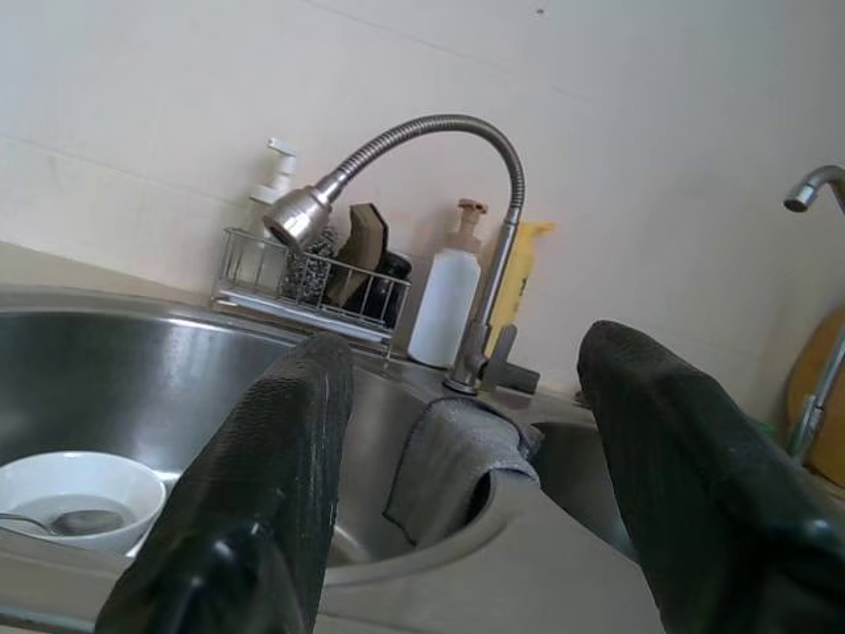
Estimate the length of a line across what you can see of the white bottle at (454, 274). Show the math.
Physical size ≈ 18.8 cm
Edges: (428, 363), (476, 202)
Size in pixels = sqrt((476 - 428)^2 + (363 - 202)^2) = 168 px
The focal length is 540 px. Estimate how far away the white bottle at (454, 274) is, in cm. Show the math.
Distance from the camera = focal length * physical size / size in pixels = 540 * 18.8 / 168 = 60.4 cm
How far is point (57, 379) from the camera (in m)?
0.432
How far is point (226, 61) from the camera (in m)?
0.588
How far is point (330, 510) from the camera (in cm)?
7.9
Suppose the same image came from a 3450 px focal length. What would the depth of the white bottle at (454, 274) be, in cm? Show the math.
Distance from the camera = focal length * physical size / size in pixels = 3450 * 18.8 / 168 = 386.1 cm
